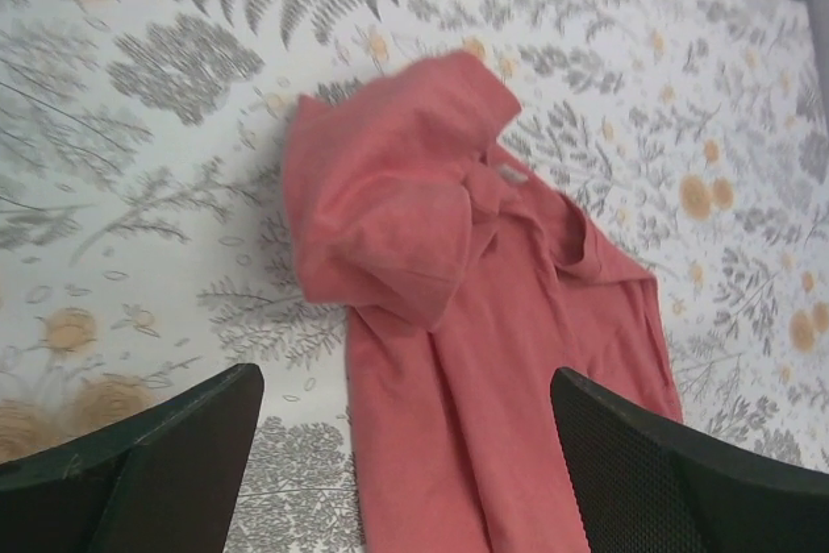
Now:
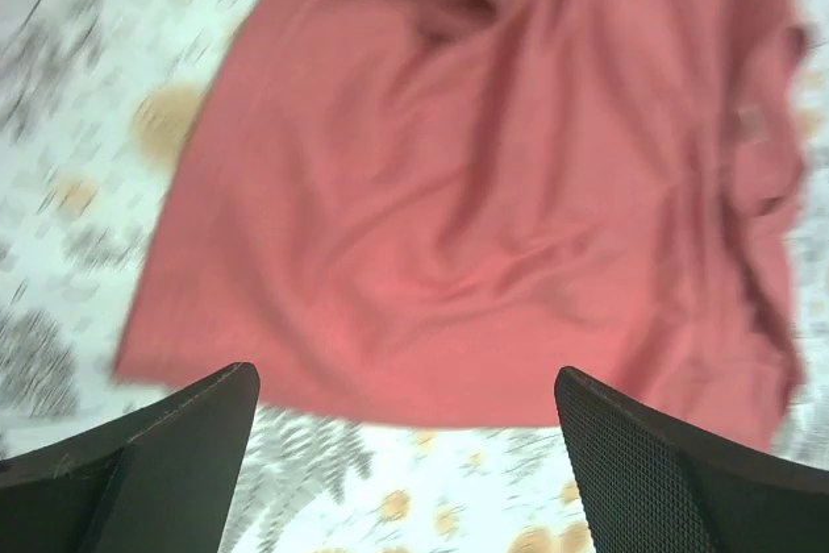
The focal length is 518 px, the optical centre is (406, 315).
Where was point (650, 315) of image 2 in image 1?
hidden
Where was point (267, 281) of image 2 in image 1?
out of view
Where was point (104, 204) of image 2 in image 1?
out of view
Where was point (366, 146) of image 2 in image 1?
hidden
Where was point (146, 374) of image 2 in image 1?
out of view
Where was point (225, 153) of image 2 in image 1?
hidden
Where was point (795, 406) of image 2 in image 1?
hidden
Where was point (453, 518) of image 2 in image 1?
out of view
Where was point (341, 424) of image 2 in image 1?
out of view
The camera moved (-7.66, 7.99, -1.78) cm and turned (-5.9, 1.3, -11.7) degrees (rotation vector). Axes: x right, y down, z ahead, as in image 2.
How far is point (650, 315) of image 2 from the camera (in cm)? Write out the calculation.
In image 1: hidden, so can't triangulate
Estimated depth: about 38.5 cm
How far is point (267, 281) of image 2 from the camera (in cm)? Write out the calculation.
In image 1: out of view, so can't triangulate
Estimated depth: about 25.1 cm
